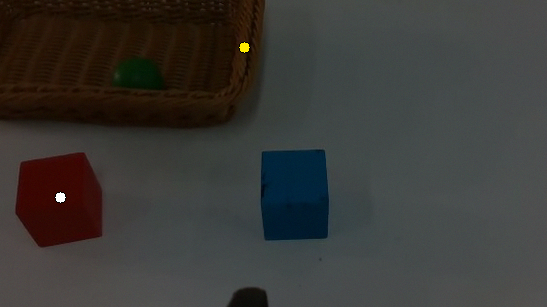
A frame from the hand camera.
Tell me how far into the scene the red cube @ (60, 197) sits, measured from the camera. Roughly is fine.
42 centimetres
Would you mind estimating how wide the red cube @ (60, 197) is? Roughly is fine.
7 centimetres
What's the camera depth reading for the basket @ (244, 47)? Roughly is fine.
51 centimetres
